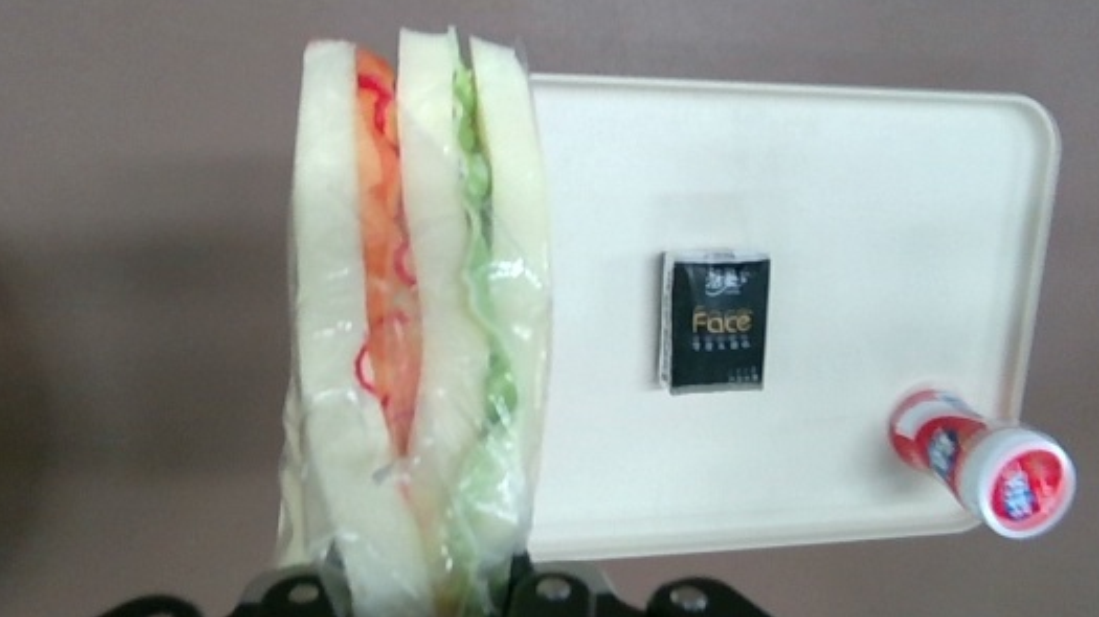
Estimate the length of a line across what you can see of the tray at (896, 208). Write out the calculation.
True size ≈ 27.3 cm
Opposite edges: (793, 541), (795, 85)
Apparent size = √((795 - 793)² + (541 - 85)²) = 456 px
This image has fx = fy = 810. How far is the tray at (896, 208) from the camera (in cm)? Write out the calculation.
Depth = focal length × true size / apparent size = 810 × 27.3 / 456 = 48.5 cm
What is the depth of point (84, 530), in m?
0.419
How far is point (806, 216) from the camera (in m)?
0.455
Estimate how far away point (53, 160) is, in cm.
38.4
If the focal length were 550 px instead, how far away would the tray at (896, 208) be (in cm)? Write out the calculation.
Depth = focal length × true size / apparent size = 550 × 27.3 / 456 = 32.9 cm
